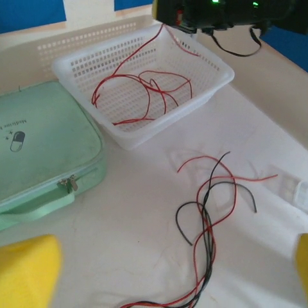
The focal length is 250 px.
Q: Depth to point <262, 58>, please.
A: 67.5 cm
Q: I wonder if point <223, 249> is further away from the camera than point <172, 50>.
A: no
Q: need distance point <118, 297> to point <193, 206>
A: 20.5 cm
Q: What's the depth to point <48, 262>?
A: 9.1 cm
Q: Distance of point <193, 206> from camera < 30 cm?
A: no
